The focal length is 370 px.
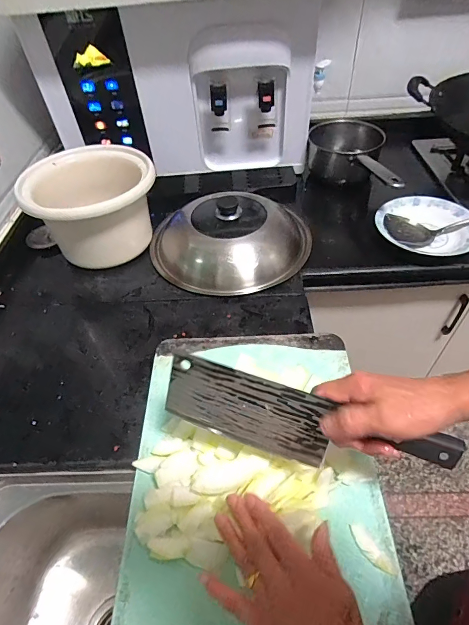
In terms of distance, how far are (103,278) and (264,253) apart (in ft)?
1.04

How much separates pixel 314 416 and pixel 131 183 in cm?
57.9

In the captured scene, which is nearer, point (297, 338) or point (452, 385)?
point (452, 385)

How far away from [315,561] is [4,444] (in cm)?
42.6

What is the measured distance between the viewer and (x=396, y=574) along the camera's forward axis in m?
0.39

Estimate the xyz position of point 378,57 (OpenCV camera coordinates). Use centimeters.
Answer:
(39.5, -70.0, 101.8)

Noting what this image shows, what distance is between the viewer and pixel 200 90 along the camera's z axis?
30.88 inches

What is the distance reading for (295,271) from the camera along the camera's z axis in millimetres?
697

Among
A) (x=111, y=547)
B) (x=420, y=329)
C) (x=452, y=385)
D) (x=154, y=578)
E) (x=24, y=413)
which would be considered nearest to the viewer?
(x=452, y=385)

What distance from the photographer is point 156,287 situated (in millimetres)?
692

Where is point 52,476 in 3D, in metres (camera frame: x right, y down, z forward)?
(-0.246, 0.222, 0.502)

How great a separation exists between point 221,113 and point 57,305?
51.1cm

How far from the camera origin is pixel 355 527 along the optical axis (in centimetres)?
41.5

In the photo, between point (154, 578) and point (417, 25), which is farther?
point (417, 25)

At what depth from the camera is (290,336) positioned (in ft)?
1.95

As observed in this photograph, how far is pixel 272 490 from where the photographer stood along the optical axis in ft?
1.40

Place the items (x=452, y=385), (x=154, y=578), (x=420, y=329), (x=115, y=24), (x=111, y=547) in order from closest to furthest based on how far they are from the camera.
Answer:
(x=452, y=385) → (x=154, y=578) → (x=111, y=547) → (x=115, y=24) → (x=420, y=329)

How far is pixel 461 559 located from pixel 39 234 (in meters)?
1.37

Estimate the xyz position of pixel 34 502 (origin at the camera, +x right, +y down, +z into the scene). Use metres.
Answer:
(-0.266, 0.253, 0.493)

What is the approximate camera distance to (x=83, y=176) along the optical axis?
0.74 meters

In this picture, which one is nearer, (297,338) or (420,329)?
(297,338)

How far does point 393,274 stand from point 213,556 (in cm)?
56.3

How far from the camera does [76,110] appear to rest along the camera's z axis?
0.79m
